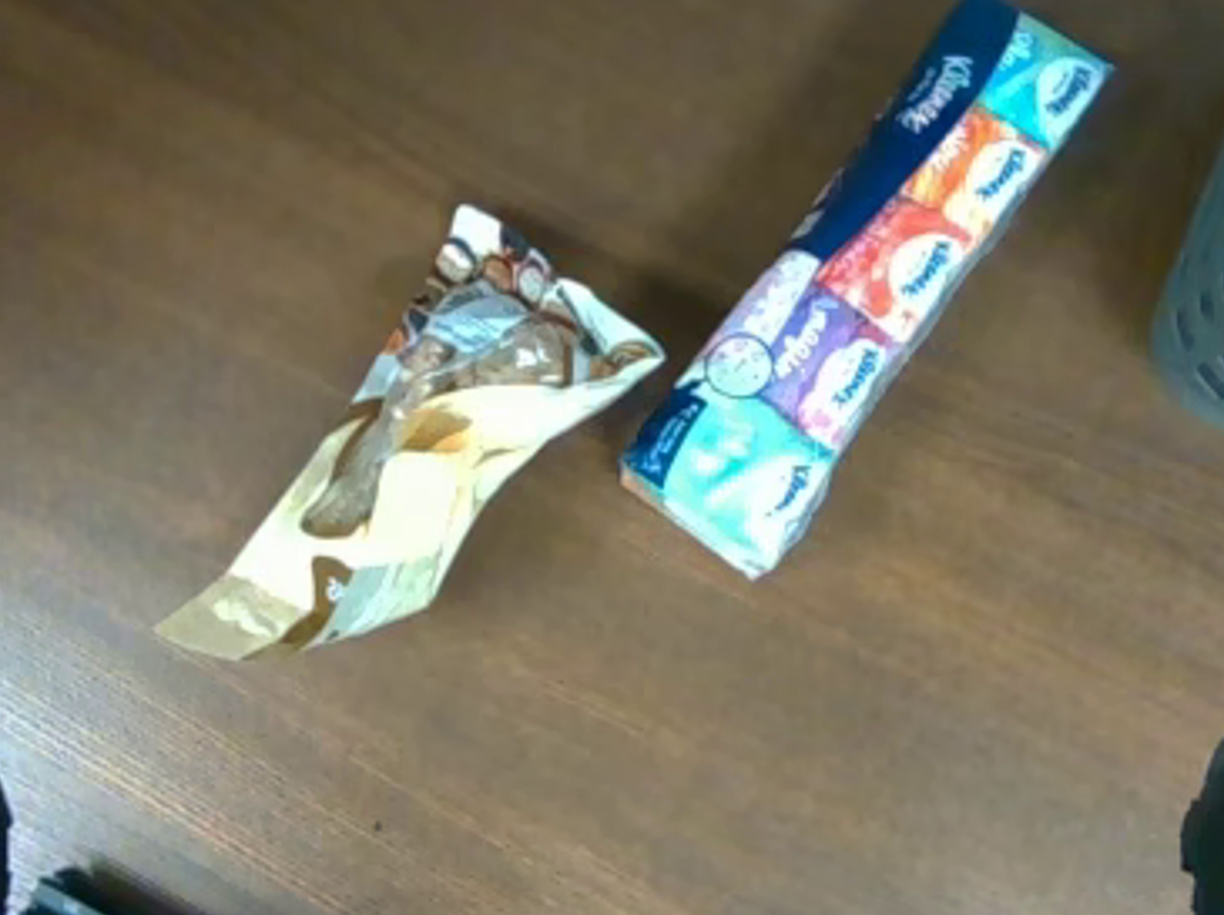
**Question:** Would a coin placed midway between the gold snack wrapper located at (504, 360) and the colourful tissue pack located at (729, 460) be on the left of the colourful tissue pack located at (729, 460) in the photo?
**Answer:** Yes

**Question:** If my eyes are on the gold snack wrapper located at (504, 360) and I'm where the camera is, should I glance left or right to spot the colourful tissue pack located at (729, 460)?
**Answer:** Right

